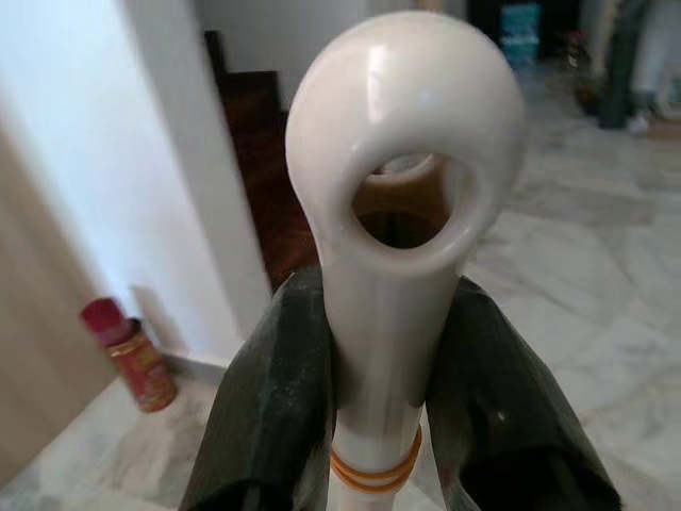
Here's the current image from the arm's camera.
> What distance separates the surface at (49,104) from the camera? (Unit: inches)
Seen from the camera, the surface at (49,104) lies at a depth of 31.2 inches.
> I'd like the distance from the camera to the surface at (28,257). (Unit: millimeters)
The surface at (28,257) appears at a camera distance of 912 millimeters.
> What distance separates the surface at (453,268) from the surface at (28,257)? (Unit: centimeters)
The vector from the surface at (453,268) to the surface at (28,257) has a length of 108.8 centimeters.
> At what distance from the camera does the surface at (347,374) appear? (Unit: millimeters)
The surface at (347,374) appears at a camera distance of 73 millimeters.
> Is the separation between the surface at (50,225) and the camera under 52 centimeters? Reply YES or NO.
NO
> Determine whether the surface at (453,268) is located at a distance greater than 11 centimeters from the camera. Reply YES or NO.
NO
